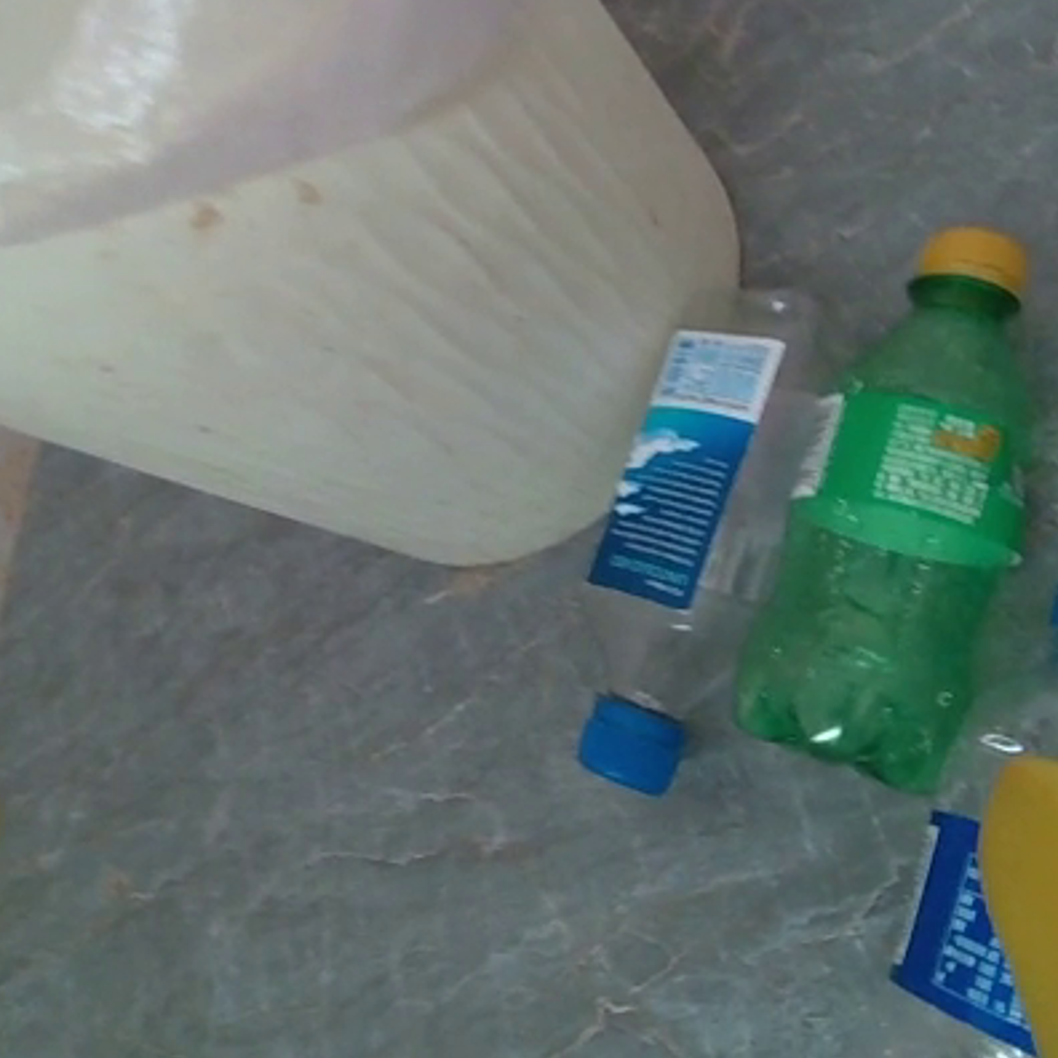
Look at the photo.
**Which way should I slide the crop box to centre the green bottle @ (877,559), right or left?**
right

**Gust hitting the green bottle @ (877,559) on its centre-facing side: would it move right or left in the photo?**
right

